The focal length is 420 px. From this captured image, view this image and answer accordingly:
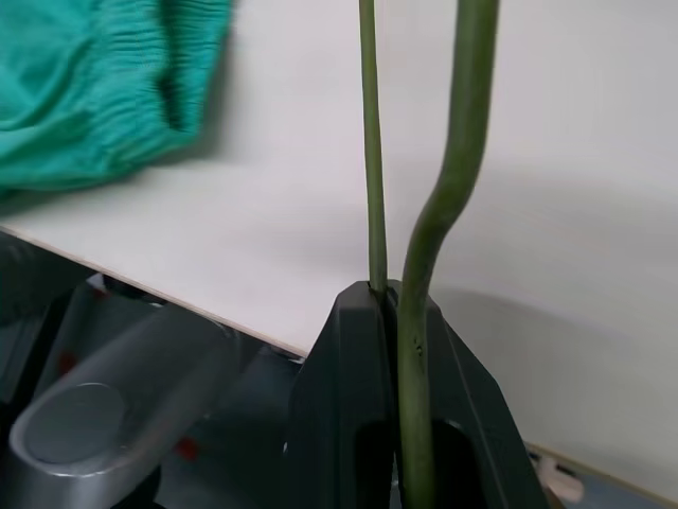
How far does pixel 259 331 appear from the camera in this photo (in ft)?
0.416

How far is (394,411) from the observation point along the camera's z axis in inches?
2.35

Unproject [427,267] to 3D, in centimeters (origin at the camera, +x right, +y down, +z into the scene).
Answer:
(1.4, 0.2, 6.4)

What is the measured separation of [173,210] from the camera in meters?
0.135

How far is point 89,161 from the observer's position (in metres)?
0.131

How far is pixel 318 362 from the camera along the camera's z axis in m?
0.066

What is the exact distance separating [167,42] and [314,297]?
0.094 meters

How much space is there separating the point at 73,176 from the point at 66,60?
38mm

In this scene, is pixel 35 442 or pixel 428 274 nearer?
pixel 428 274

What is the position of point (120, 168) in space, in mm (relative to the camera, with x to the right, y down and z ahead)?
(-70, -28, 135)

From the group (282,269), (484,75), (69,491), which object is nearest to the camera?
(484,75)

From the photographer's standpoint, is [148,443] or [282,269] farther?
[148,443]

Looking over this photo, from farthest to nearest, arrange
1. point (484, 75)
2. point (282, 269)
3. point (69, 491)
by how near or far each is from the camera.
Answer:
point (69, 491)
point (282, 269)
point (484, 75)

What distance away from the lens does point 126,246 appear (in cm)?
13.8

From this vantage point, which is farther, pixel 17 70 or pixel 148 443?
pixel 148 443

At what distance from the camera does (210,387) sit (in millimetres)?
325

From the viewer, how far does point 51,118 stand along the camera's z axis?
12.8cm

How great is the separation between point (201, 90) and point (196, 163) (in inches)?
0.92

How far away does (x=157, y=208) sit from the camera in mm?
136

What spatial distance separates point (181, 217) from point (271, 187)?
0.032 m

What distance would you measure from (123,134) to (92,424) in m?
0.207

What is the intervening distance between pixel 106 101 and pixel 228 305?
0.074 m

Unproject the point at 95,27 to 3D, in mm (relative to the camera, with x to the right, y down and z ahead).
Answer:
(-77, -73, 132)
